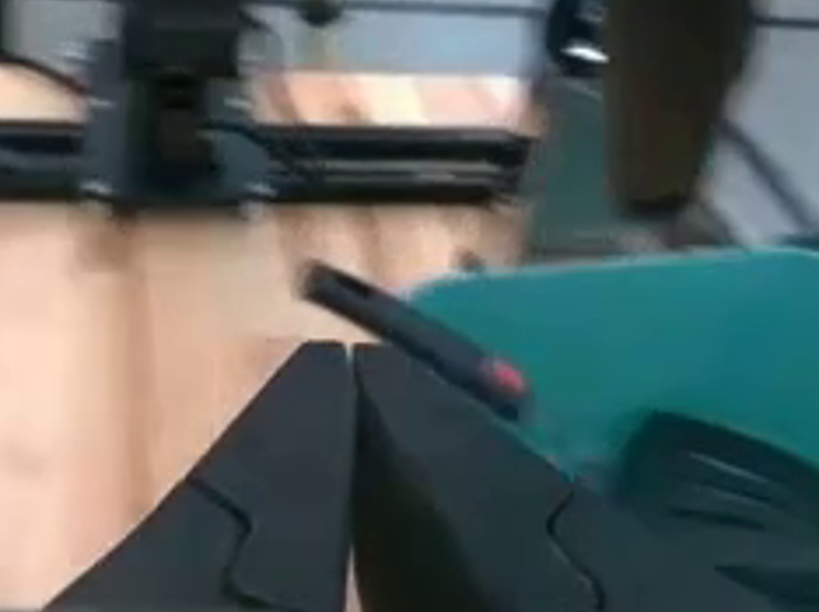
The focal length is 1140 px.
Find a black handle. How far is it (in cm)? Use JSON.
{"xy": [330, 288], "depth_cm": 48.4}
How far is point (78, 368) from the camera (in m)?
0.637
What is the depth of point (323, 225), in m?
0.770
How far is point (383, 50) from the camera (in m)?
2.926
